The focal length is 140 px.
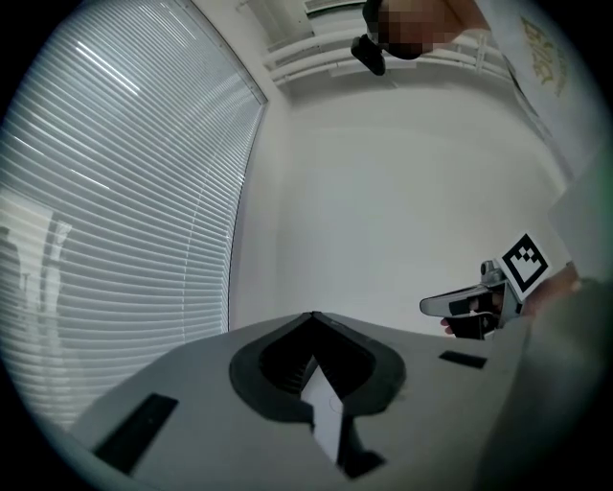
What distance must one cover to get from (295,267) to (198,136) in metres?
0.691

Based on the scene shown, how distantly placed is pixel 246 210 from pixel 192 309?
1.402 ft

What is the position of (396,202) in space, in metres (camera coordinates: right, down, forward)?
(0.422, -0.198, 0.613)

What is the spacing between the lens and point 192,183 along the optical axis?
381 millimetres

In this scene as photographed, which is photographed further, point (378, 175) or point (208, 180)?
point (378, 175)

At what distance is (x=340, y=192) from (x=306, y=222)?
0.792ft

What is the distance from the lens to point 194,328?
0.345 meters

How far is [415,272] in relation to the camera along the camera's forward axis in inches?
20.42

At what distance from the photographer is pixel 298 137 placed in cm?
96.0

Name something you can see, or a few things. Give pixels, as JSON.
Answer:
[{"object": "blinds", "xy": [116, 231]}]

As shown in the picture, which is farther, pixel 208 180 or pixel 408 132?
pixel 408 132

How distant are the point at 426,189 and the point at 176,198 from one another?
1.016 meters

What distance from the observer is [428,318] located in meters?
0.451

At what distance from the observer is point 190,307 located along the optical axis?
0.348 metres

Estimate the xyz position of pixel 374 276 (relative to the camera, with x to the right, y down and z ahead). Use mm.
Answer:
(284, 138, 577)

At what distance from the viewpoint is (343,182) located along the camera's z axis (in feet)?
2.409

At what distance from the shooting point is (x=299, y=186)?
82.8 centimetres
